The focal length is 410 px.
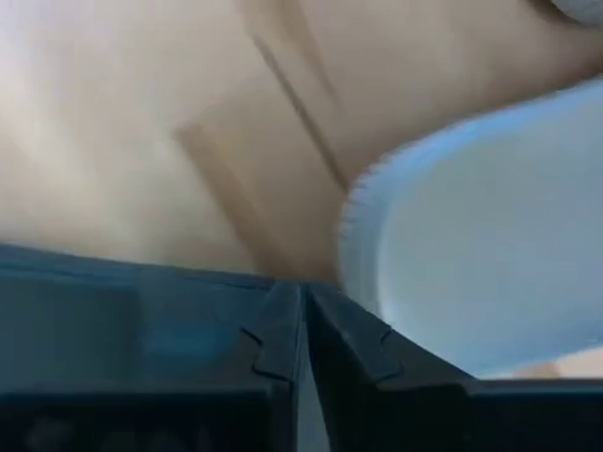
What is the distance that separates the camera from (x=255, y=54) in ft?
0.47

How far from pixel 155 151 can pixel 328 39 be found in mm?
74

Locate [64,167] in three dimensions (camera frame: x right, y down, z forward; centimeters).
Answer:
(-8.7, -2.1, 14.3)

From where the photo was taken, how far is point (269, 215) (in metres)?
0.16

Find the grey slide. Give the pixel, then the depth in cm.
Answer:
(501, 239), 15.9 cm

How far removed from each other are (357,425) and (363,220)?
0.309 feet

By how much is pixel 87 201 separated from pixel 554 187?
173mm

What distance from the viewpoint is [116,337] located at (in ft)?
0.49

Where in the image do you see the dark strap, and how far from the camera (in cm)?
(62, 301), 14.7 cm

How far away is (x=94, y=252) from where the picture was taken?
15.1cm

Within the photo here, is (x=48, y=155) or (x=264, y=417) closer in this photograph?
(x=264, y=417)

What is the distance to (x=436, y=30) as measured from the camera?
0.485 ft

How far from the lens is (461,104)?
0.15m

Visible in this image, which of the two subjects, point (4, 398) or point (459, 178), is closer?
point (4, 398)

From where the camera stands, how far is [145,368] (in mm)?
149

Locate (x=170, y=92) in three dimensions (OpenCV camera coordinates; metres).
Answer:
(-0.047, -0.048, 0.142)

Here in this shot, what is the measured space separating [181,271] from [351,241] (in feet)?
0.22

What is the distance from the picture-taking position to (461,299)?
6.40 inches
